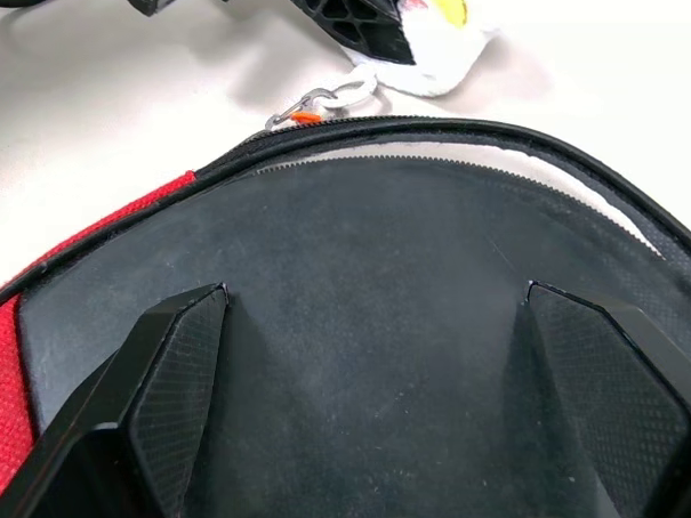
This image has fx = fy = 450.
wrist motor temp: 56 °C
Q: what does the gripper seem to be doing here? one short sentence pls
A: It seems to be opening or closing the zip on a dark bag or case.
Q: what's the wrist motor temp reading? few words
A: 56 °C
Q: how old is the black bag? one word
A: Unknown
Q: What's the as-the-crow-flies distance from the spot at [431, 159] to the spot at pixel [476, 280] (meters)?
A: 0.038 m
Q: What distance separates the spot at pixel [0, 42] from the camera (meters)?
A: 0.169 m
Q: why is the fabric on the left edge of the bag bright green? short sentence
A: It isn't green, the fabric on the left edge is red.
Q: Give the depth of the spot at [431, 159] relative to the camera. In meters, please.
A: 0.127 m
